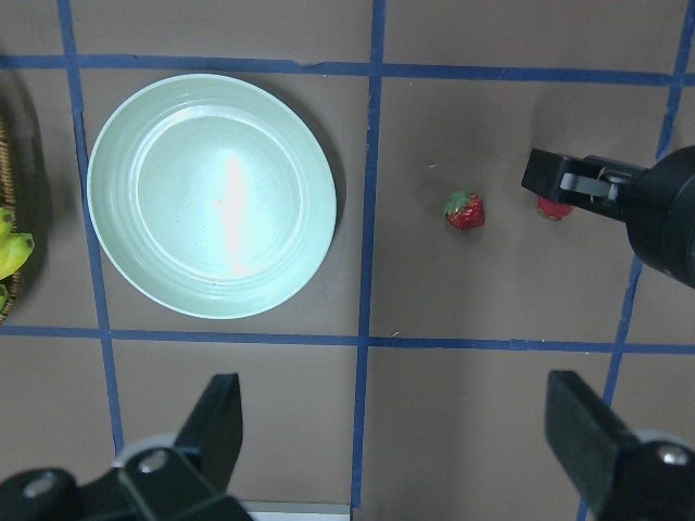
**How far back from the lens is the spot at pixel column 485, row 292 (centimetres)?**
about 45.8 cm

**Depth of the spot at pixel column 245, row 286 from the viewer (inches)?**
about 17.5 in

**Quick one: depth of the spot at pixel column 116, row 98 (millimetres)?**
about 405 mm

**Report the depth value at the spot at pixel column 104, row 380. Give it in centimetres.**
about 48.7 cm

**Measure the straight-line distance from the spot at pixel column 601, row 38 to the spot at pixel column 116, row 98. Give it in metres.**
about 0.384 m

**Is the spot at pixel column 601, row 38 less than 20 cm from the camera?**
no

